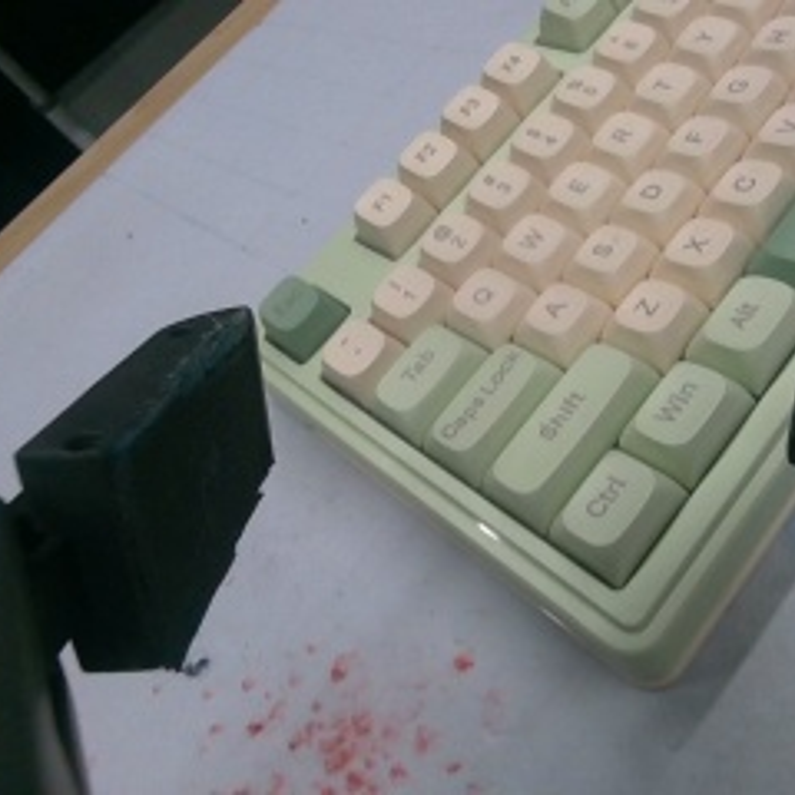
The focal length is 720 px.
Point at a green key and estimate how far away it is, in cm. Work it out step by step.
Pixel: (299, 313)
Opposite edges: (276, 342), (321, 288)
Size in pixels = √((321 - 276)² + (342 - 288)²) = 70 px
Physical size ≈ 1.8 cm
Depth = focal length × physical size / size in pixels = 720 × 1.8 / 70 = 18.5 cm
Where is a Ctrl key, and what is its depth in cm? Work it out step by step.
Pixel: (627, 501)
Opposite edges: (583, 561), (651, 468)
Size in pixels = √((651 - 583)² + (561 - 468)²) = 115 px
Physical size ≈ 2.1 cm
Depth = focal length × physical size / size in pixels = 720 × 2.1 / 115 = 13.1 cm
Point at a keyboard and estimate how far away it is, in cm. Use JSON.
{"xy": [700, 167], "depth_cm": 16.9}
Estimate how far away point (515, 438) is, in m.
0.149
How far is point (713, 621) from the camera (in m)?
0.140
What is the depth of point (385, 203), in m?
0.195
